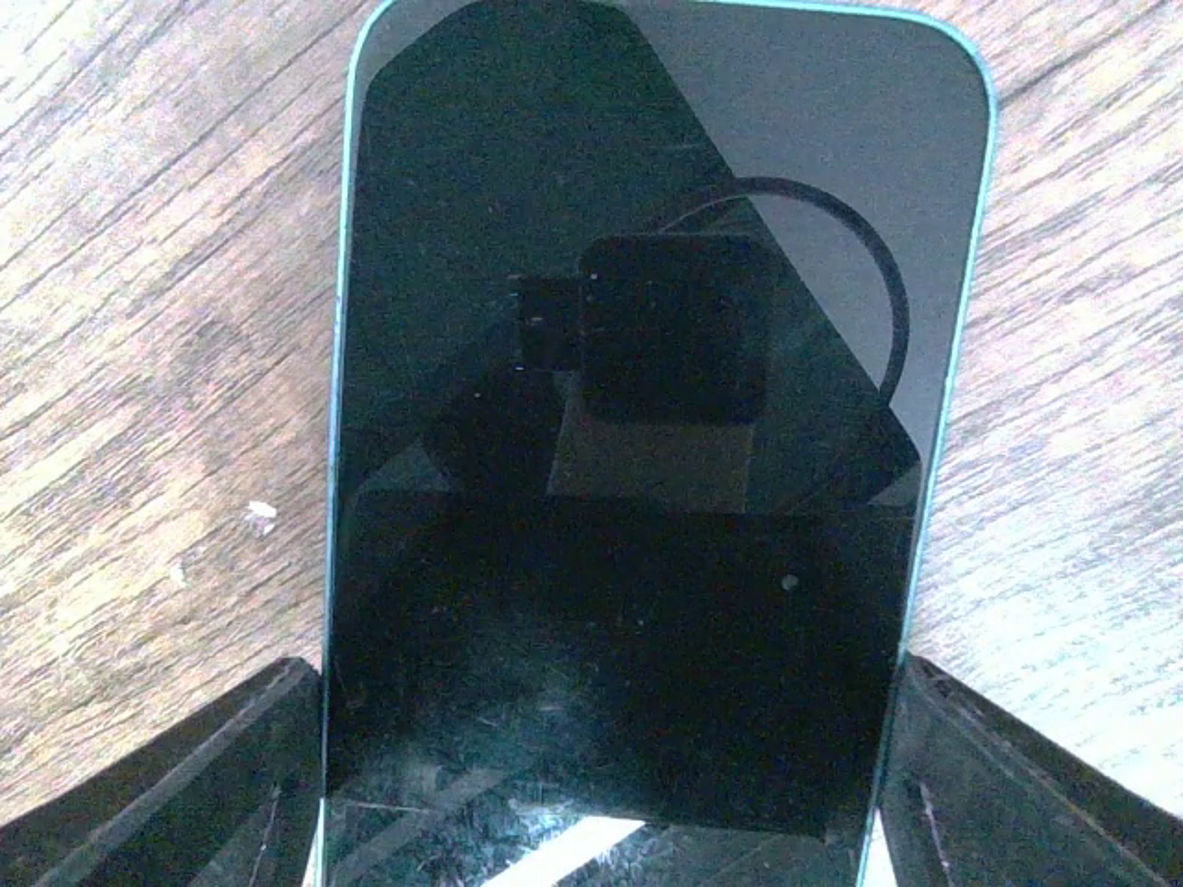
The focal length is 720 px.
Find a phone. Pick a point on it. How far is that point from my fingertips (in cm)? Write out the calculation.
Where the fingertips would meet: at (599, 703), depth ≈ 9.5 cm
Phone: at (658, 239), depth ≈ 7.9 cm
Forward = object depth - fingertip depth = 7.9 - 9.5 = -1.6 cm
Right of the fingertips ≈ 0.6 cm
Down from the fingertips ≈ -5.7 cm
Straight-line distance = sqrt(forward^2 + right^2 + down^2) = sqrt((-1.6)^2 + 0.6^2 + (-5.7)^2) = 6.0 cm
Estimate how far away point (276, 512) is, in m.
0.103
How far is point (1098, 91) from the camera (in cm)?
8.1
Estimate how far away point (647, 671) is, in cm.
8.6
